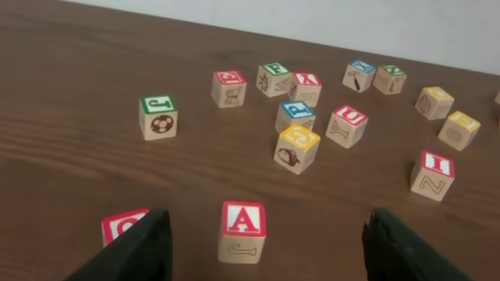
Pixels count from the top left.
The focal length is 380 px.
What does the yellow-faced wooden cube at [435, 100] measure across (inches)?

1.5 in

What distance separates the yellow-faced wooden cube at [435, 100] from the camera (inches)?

18.5 in

